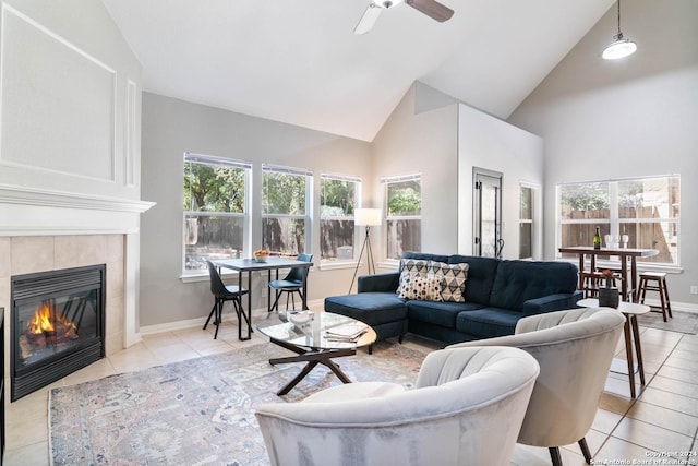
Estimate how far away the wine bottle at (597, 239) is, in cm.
462.1
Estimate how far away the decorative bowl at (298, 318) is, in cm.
278.7
